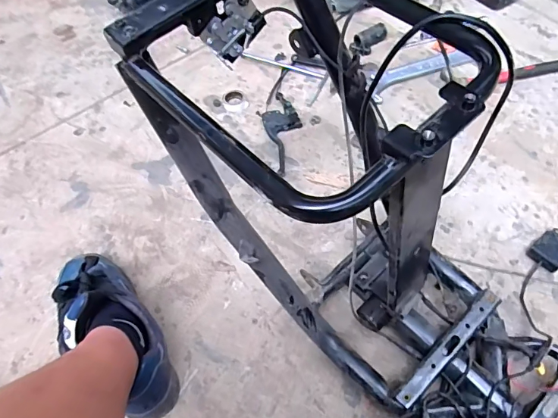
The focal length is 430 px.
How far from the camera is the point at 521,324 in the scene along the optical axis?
59.4 centimetres

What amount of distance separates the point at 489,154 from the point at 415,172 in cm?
57.5

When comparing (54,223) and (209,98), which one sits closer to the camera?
(54,223)

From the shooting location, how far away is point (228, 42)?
0.429 meters

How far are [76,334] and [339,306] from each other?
359 mm

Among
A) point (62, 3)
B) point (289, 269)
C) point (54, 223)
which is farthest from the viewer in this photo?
point (62, 3)

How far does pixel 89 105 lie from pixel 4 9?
0.557m

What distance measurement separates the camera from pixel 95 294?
1.828ft

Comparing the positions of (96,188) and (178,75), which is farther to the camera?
(178,75)

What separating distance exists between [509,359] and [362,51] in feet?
2.289

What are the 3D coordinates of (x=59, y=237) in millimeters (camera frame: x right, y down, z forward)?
(-378, 49, 763)

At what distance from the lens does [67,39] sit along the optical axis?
1.078m

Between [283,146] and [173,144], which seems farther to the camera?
[283,146]

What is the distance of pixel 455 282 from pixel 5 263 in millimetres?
716

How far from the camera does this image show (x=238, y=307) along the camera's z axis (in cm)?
65.4

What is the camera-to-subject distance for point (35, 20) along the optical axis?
45.05 inches

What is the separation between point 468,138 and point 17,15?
1.187 m

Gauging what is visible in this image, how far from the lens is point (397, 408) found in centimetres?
51.5

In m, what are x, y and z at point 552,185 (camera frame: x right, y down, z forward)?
(0.481, -0.041, 0.723)

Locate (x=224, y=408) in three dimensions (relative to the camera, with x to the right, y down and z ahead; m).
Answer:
(-0.073, 0.268, 0.579)

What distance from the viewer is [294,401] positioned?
1.896ft

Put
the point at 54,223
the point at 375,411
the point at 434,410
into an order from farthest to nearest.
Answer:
the point at 54,223, the point at 375,411, the point at 434,410

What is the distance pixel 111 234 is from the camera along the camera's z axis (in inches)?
29.67
